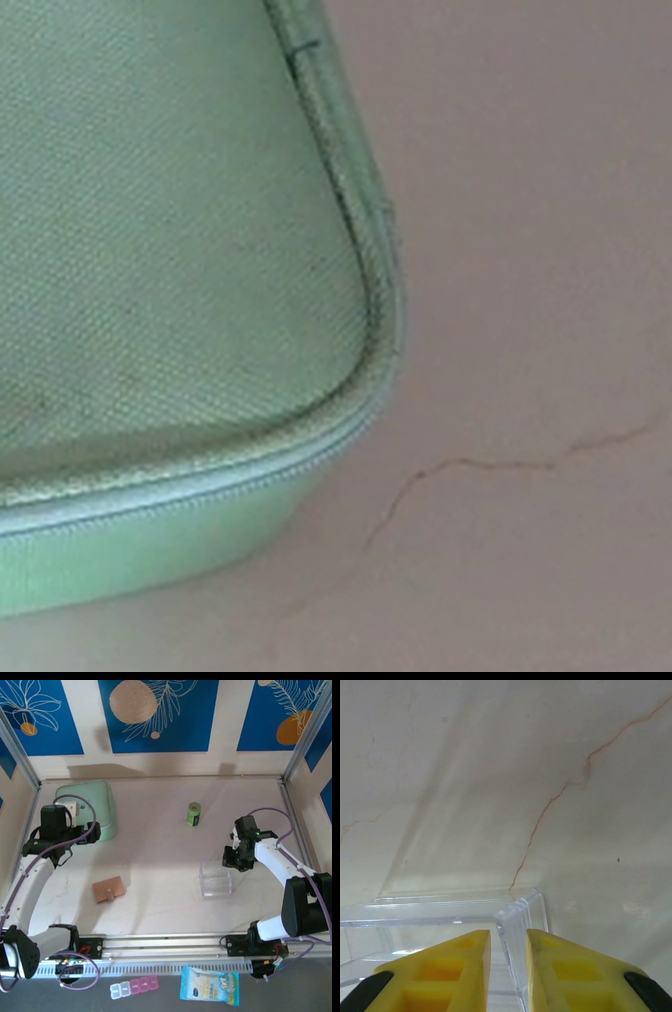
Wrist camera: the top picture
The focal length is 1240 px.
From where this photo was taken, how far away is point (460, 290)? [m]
Maybe 0.361 metres.
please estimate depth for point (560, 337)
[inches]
I'd estimate 14.3 inches.
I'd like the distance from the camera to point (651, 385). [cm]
36.4 centimetres.
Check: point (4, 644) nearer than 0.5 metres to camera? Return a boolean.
true
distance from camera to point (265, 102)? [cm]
25.7 centimetres, roughly.
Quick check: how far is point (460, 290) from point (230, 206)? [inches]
About 5.2 inches, straight-line.
